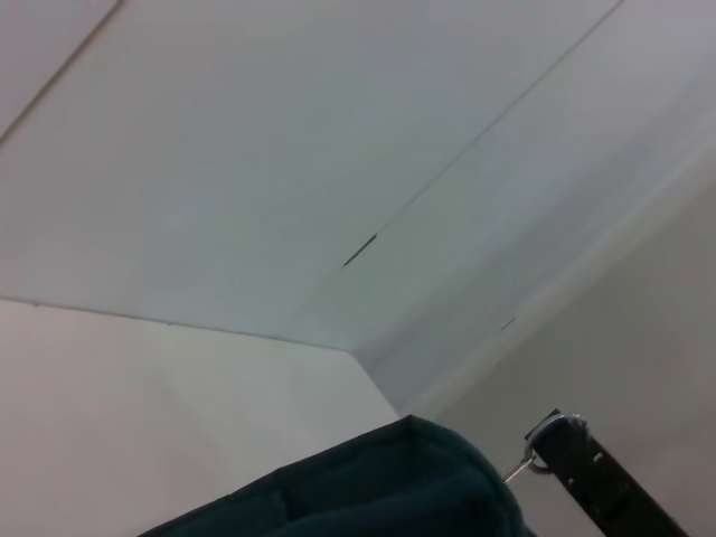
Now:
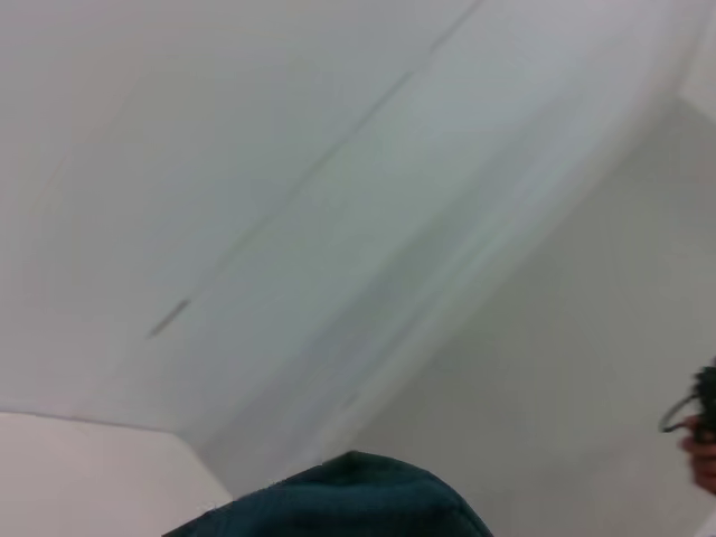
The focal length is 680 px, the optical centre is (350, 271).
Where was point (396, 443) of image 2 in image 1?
[546, 369]
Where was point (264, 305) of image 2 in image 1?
[435, 243]
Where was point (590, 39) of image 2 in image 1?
out of view
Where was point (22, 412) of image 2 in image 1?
[234, 332]
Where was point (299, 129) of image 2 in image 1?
[486, 82]
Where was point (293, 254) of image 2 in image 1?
[467, 197]
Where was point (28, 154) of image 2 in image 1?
[259, 127]
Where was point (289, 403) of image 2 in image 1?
[447, 328]
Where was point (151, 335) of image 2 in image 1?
[337, 270]
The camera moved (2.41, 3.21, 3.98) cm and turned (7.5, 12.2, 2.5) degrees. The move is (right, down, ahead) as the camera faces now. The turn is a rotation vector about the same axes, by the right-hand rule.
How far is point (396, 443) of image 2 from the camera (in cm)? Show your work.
In image 1: (546, 369)
Lens distortion: small
Corrected for the turn = (546, 369) rotated by (-7.5, -12.2, -2.5) degrees = (405, 451)
Parallax in x = 405 - 396 = 9 px, too small to triangulate
Depth: about 163.3 cm
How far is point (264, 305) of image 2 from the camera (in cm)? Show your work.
In image 1: (435, 243)
Lens distortion: small
Corrected for the turn = (435, 243) rotated by (-7.5, -12.2, -2.5) degrees = (290, 332)
Parallax in y = 332 - 305 = 27 px
Pixels from centre = 332 - 271 = 61 px
Depth = (focal length * move down - pixels from centre * move ahead) / parallax = (680 * 3.21 - 61 * 3.98) / 27 = (2182.8 - 242.78) / 27 = 1940.02 / 27 = 71.9 cm
